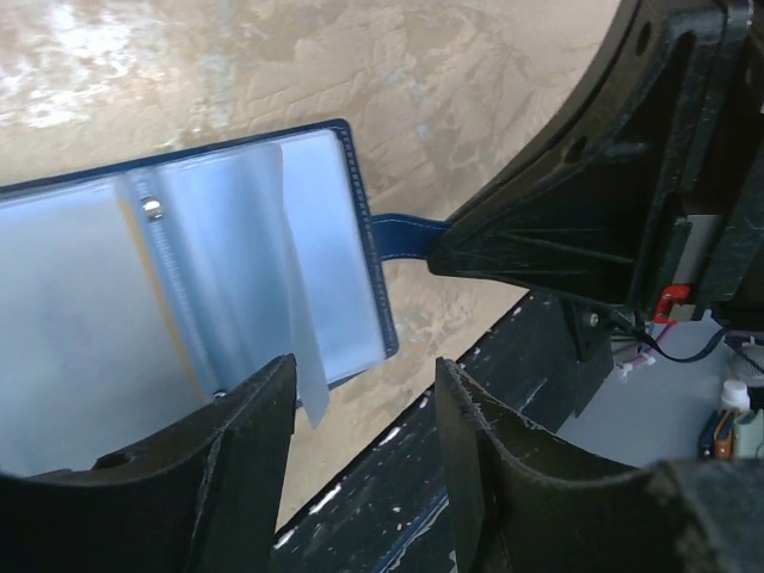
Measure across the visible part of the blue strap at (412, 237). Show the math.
Real span ≈ 1.8 cm
Edges: (411, 216), (413, 257)
Span in the image = √((413 - 411)² + (257 - 216)²) = 41 px
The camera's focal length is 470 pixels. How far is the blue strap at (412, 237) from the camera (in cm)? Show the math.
Depth = focal length × real span / span in the image = 470 × 1.8 / 41 = 20.6 cm
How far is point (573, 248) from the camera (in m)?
0.163
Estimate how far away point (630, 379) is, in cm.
41.7
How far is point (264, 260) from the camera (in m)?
0.161
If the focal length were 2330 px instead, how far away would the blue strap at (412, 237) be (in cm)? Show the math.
Depth = focal length × real span / span in the image = 2330 × 1.8 / 41 = 102.3 cm
